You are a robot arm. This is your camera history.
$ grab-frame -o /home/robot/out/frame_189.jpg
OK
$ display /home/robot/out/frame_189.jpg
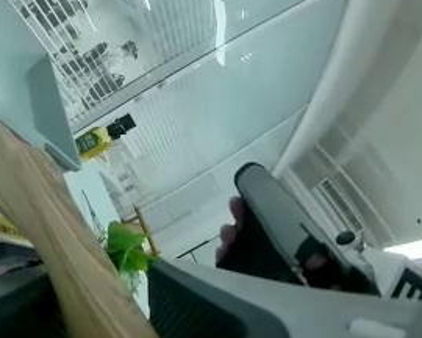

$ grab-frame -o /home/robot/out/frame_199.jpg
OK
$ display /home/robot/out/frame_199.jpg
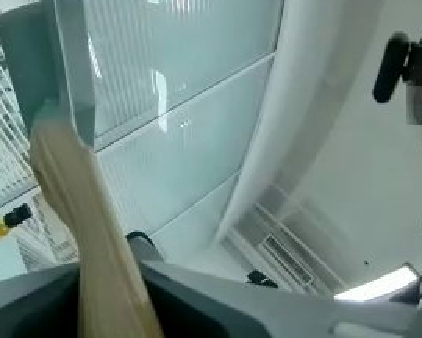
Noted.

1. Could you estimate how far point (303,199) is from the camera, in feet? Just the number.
10.5
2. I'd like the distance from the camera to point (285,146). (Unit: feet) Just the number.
8.9
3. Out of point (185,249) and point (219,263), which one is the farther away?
point (219,263)
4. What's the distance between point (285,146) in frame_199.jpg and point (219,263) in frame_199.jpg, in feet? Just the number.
6.9
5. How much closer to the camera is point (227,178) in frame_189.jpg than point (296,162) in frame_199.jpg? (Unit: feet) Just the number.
2.7
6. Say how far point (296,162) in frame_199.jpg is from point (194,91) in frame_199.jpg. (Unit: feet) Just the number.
7.6
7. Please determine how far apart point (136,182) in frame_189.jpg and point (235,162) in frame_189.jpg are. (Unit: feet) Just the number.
3.0
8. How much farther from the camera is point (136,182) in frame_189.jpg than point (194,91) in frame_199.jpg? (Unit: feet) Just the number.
1.0
